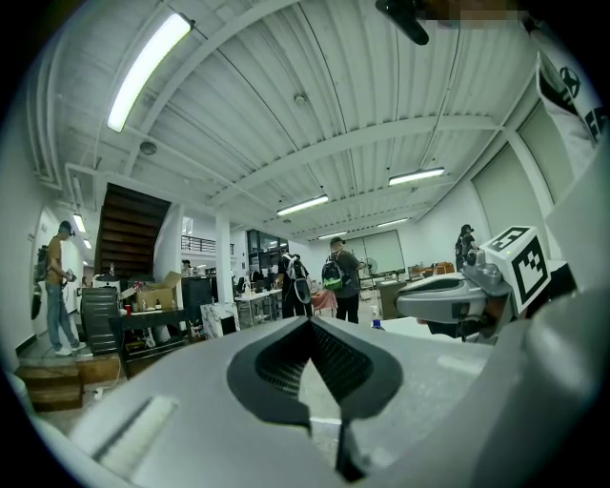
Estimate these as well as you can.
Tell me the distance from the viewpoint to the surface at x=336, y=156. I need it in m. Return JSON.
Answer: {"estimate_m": 2.07}
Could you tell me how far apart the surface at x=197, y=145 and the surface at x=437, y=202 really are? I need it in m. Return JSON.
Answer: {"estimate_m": 6.21}
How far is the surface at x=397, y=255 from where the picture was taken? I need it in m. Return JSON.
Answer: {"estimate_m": 4.33}
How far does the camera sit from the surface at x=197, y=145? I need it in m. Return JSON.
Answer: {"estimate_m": 1.38}
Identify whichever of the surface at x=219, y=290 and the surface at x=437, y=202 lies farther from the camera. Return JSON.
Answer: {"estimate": "surface at x=437, y=202"}
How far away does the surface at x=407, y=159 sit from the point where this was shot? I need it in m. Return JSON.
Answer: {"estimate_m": 2.11}
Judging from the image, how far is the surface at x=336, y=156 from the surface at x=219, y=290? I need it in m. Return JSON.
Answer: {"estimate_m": 3.20}
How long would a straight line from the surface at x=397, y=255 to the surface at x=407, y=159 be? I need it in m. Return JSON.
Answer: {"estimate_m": 3.17}
